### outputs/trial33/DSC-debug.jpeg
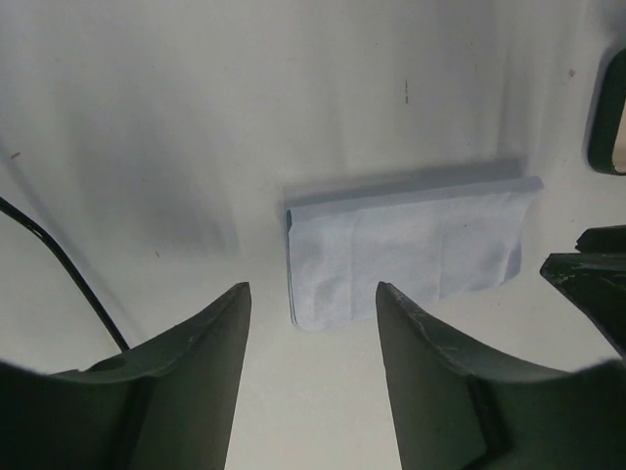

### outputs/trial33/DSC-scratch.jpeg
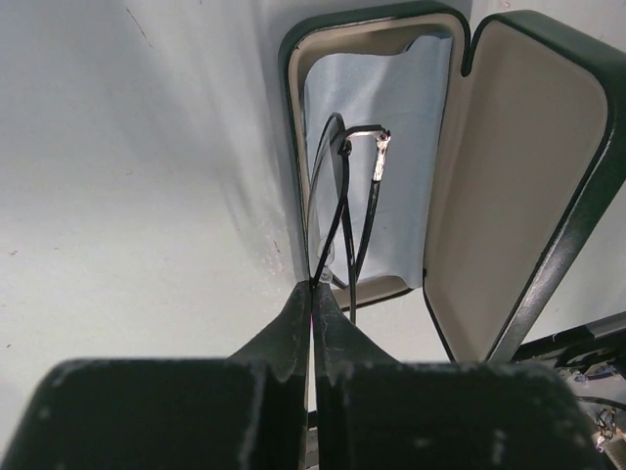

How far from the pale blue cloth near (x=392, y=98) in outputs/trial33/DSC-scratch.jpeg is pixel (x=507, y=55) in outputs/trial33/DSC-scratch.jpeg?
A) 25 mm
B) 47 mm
B
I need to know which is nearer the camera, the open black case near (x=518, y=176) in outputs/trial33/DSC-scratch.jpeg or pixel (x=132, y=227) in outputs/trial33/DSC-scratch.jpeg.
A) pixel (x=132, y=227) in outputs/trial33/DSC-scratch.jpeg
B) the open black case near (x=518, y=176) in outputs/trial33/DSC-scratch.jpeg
B
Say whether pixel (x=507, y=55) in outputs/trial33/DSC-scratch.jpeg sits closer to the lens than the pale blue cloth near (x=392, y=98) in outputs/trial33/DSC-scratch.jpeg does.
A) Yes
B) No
A
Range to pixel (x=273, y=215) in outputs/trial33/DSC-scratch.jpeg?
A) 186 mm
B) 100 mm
A
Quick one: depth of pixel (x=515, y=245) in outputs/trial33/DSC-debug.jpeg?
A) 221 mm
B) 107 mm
A
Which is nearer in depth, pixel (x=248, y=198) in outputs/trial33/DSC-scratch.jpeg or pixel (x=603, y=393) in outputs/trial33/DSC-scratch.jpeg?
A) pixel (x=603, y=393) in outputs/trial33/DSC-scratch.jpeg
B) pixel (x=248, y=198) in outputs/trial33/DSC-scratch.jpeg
B
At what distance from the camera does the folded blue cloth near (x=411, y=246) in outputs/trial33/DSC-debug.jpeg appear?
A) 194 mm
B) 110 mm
A
